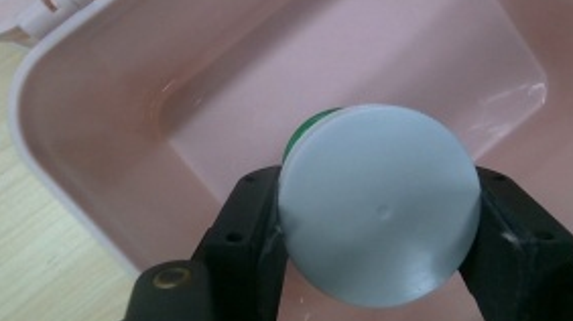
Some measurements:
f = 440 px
Tell me how wide the grey-white round cap at (376,206) is. Measure in m. Answer in JSON.
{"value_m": 0.039}

Give the depth of the grey-white round cap at (376,206) relative to the camera. Measure in m. Answer in JSON.
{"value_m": 0.084}

